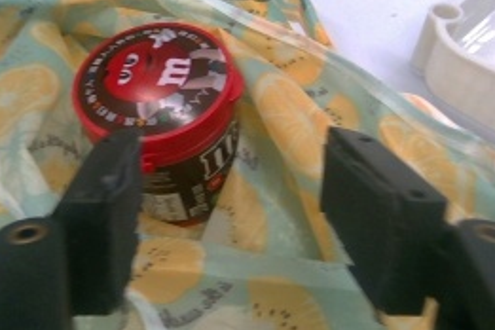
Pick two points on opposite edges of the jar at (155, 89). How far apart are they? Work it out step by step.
Actual size ~ 7.5 cm
Endpoints: (113, 38), (224, 175)
Size in the image = sqrt((224 - 113)**2 + (175 - 38)**2) = 176 px
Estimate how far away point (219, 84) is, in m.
0.154
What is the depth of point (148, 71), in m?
0.160
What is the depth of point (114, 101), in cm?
15.4
